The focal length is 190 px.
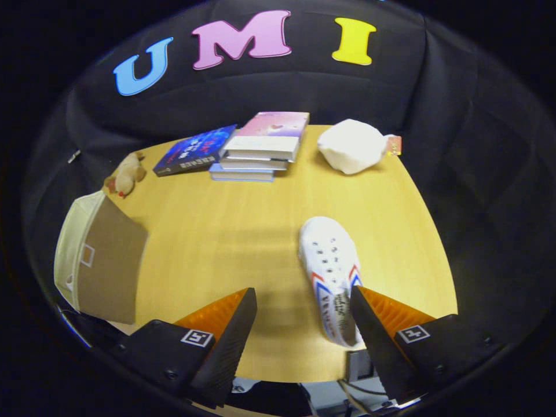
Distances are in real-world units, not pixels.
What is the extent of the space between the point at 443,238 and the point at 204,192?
958 mm

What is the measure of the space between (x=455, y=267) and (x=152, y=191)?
1199 mm

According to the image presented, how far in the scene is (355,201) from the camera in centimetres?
37.4

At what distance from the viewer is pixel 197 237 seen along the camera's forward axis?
366mm

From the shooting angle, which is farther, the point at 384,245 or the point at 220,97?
the point at 220,97

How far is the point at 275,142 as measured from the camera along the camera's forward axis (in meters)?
0.391

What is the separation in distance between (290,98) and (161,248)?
706 millimetres

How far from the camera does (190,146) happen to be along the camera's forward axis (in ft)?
1.711

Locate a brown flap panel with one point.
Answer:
(95,263)

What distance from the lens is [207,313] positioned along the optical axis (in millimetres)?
99

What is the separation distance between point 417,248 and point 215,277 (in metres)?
0.367

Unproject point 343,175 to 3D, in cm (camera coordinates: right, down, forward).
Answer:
(15.7, -9.5, 43.8)

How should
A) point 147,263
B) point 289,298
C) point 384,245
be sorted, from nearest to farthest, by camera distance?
point 289,298 → point 384,245 → point 147,263

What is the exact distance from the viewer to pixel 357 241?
1.004 feet

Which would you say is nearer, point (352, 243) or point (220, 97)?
point (352, 243)

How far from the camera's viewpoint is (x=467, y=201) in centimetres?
45.7

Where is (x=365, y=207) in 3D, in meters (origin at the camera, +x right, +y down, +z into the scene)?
(0.177, -0.003, 0.358)

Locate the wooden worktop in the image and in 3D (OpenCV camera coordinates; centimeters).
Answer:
(229, 231), at (-9.6, 5.2, 36.4)

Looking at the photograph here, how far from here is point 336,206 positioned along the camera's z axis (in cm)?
37.1
